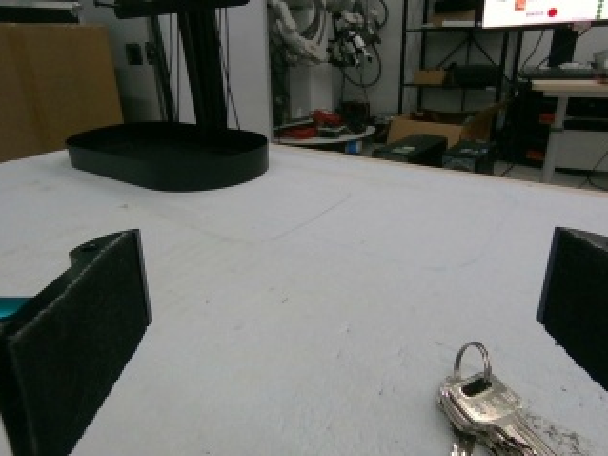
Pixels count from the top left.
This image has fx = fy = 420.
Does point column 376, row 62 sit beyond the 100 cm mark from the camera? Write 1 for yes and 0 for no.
1
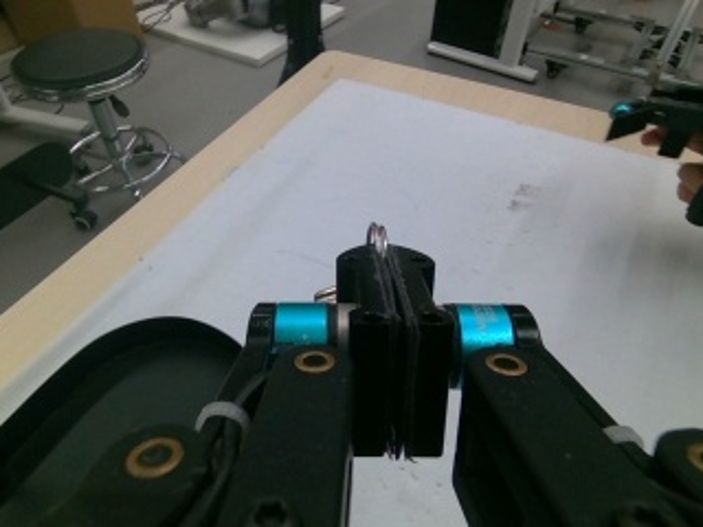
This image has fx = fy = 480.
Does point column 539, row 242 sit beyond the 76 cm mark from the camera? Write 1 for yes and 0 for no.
0
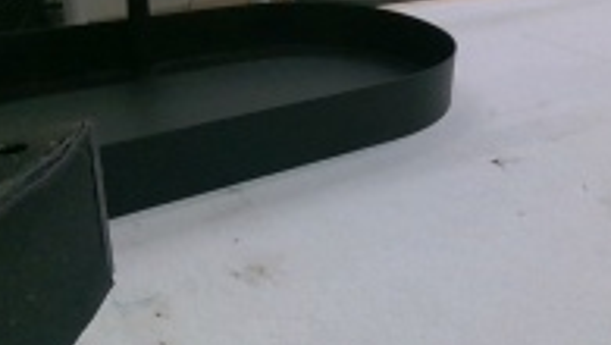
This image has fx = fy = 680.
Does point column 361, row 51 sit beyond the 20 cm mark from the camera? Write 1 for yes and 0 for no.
1
